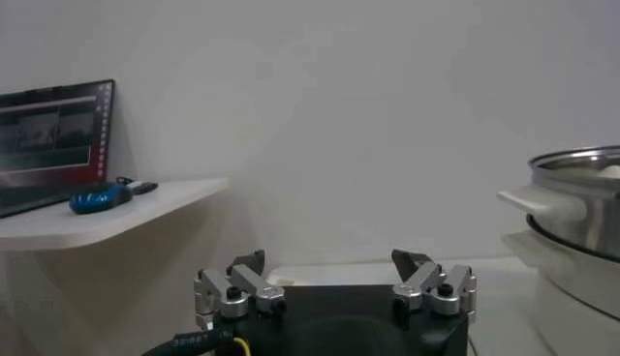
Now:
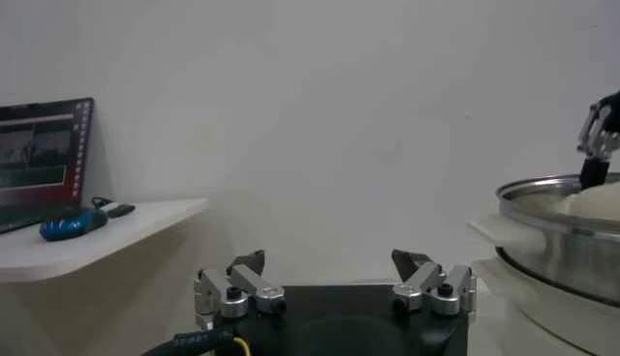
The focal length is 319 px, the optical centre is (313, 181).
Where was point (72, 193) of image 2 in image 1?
[97, 173]
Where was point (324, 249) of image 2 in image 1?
[344, 228]
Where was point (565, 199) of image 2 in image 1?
[604, 170]
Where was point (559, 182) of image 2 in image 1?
[599, 154]
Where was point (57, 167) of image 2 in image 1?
[82, 148]
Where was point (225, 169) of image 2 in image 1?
[244, 148]
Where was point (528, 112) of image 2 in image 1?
[560, 84]
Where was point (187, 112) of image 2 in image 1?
[206, 91]
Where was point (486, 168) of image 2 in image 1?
[514, 144]
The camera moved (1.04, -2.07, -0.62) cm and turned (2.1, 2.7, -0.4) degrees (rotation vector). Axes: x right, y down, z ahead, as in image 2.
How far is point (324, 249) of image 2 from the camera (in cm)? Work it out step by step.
Match in image 1: (344, 228)
Lens distortion: small
Corrected for the turn = (344, 228) rotated by (-2.1, -2.7, 0.4) degrees = (329, 240)
Disparity in y = 240 - 249 = -9 px, too small to triangulate
Estimated depth ≈ 68.8 cm
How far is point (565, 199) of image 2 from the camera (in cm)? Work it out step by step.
Match in image 1: (604, 170)
Lens distortion: small
Corrected for the turn = (604, 170) rotated by (-2.1, -2.7, 0.4) degrees = (577, 184)
Disparity in y = 184 - 199 = -15 px
Pixels from centre = 184 - 181 = 3 px
Depth = (focal length × move down - pixels from centre × move ahead) / disparity = (319 × (-2.07) - 3 × (-0.62)) / (-15) = (-660.33 - (-1.86)) / (-15) = -658.47 / (-15) = 43.9 cm
